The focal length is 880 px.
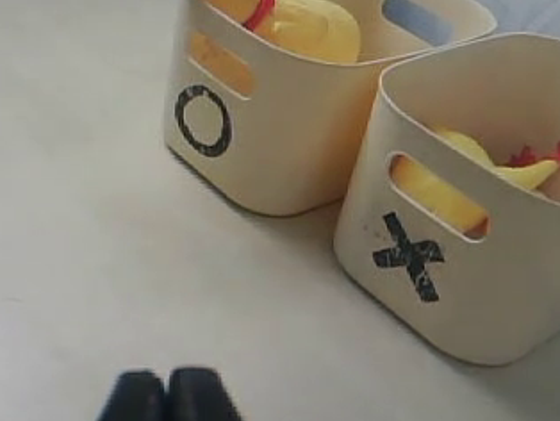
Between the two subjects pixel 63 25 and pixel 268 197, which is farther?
pixel 63 25

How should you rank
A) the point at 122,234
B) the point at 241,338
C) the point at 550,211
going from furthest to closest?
the point at 122,234
the point at 241,338
the point at 550,211

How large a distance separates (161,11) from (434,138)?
47.9 centimetres

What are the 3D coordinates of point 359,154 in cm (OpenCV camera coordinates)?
(5.4, -3.9, 61.4)

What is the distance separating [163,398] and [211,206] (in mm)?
573

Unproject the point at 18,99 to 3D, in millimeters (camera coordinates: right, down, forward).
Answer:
(-223, -96, 733)

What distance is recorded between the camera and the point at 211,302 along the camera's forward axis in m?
0.591

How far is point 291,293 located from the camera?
61.8 centimetres

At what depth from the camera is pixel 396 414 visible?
21.77 inches

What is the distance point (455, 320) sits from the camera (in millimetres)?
587

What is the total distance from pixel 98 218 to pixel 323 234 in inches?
6.82

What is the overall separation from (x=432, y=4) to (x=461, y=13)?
29 mm

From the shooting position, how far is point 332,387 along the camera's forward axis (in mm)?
555

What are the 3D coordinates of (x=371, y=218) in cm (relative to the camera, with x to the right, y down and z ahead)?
(6.1, 0.5, 60.9)

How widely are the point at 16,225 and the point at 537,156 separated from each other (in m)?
0.432

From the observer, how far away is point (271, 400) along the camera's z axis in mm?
534

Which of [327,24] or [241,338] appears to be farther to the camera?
[327,24]

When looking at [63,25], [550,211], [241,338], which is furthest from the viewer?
[63,25]

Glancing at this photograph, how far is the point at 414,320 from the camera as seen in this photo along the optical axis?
61.0 centimetres

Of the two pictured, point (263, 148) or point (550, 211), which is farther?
point (263, 148)

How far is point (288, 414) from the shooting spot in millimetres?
528

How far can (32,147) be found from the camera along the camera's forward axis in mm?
681

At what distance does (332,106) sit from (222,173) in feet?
0.354
